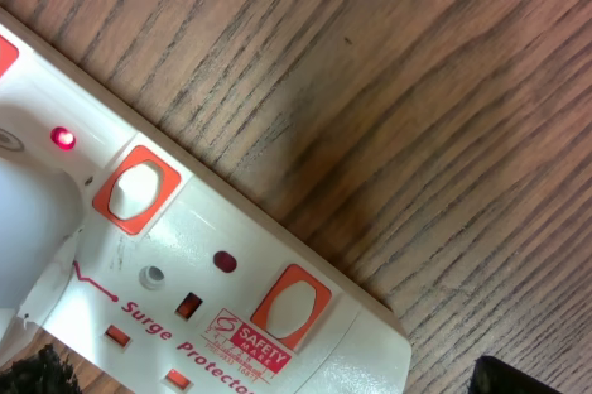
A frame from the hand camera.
Someone meant to say 'the right one' of the white power strip and the orange-rimmed switch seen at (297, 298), as the camera sees them, but said 'the left one' by mistake. Which did they intend, the orange-rimmed switch or the white power strip? Answer: The orange-rimmed switch
To tow the white power strip further from the centre of the photo, which side of it should the rope be tied to, right or left? Answer: Left
